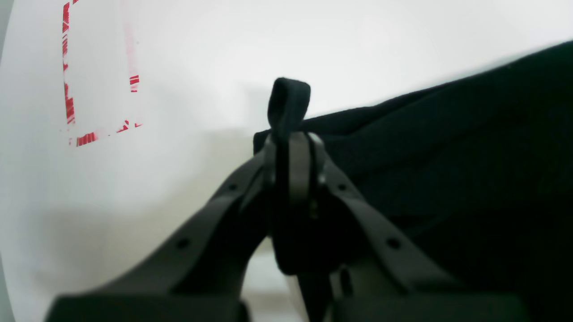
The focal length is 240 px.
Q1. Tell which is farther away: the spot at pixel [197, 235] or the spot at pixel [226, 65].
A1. The spot at pixel [226, 65]

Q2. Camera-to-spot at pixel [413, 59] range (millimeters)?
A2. Approx. 140mm

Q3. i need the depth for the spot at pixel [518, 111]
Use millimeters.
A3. Approx. 122mm

